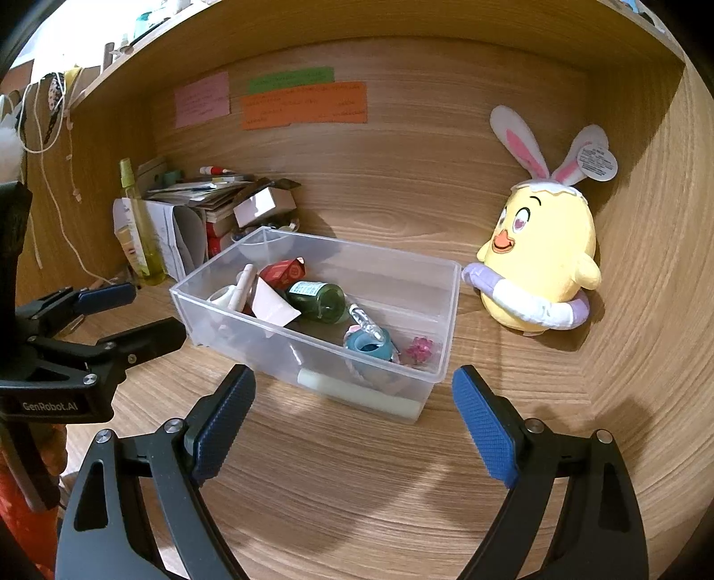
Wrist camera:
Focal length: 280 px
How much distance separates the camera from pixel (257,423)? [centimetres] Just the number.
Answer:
20.7
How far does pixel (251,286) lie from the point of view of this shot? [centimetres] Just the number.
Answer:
27.9
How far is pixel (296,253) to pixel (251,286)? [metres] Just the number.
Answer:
0.091
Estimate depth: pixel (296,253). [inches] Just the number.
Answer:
13.8
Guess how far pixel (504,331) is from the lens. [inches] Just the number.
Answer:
11.6
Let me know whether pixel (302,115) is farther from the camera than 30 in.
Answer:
no
